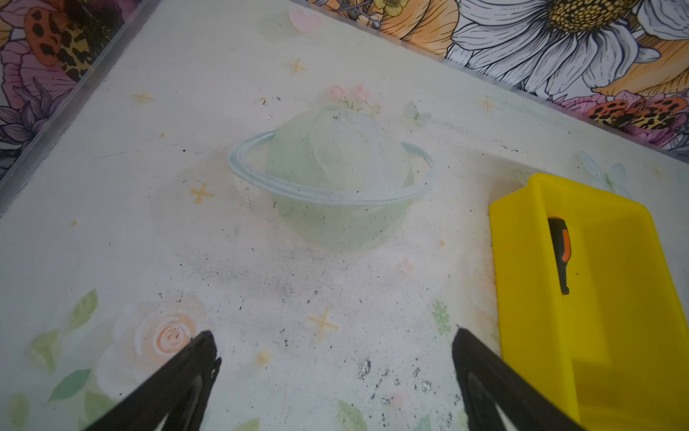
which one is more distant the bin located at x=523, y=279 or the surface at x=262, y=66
The more distant is the surface at x=262, y=66.

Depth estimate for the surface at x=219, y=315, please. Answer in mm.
Looks like 234mm.

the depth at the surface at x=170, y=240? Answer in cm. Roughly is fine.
I'd say 25cm.

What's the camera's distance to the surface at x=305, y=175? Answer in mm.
The surface at x=305, y=175 sits about 301mm away.

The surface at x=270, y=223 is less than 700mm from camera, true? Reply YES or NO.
YES

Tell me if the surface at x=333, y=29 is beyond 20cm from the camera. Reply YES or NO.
YES

